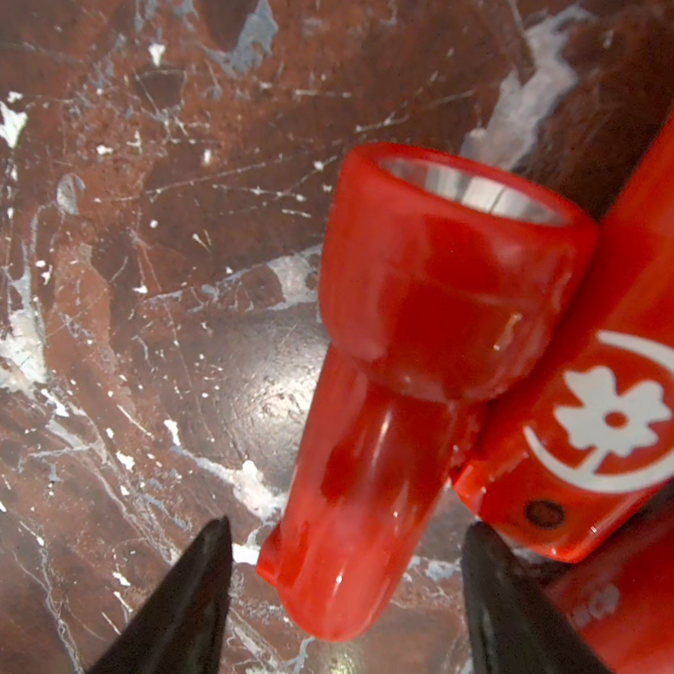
**Would a rightward swipe starting at the plain red torch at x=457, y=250, as seen by the camera, head toward the white flower logo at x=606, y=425? Format: JSON**
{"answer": "yes"}

**In a mirror-image copy of this photo, is the plain red torch to the right or left of the white flower logo? Format: JSON**
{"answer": "right"}

**Starting a slow upward pan at the bottom of the picture, which would a viewer see before the other: the plain red torch or the white flower logo? Format: JSON**
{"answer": "the white flower logo"}

**Printing this photo line by line beginning at the top, would the white flower logo start printing later than the plain red torch? Format: JSON**
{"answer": "yes"}

